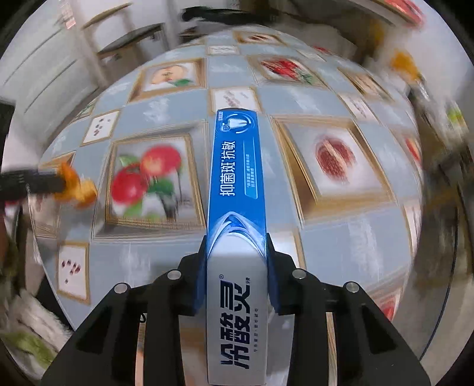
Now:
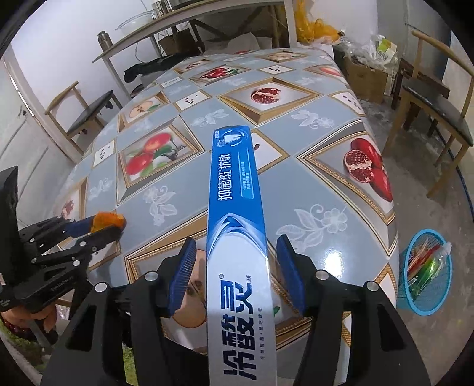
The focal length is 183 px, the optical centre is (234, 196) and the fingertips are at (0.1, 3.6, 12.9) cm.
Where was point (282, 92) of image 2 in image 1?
[357, 163]
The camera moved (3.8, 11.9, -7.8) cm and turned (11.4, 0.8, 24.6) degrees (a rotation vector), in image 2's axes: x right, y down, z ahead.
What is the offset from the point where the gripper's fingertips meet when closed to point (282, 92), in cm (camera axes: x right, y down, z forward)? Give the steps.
In image 1: (357, 163)
Lens distortion: too large to triangulate
Depth by eye ≈ 26.7 cm
Right of the camera ≈ 8.2 cm
Down from the camera ≈ -17.5 cm
From the fingertips = (right, down, depth) − fingertips = (8.2, -17.5, 26.7) − (0.1, 3.6, 12.9) = (8.1, -21.1, 13.8) cm
Would the fingertips close on that exact spot? no
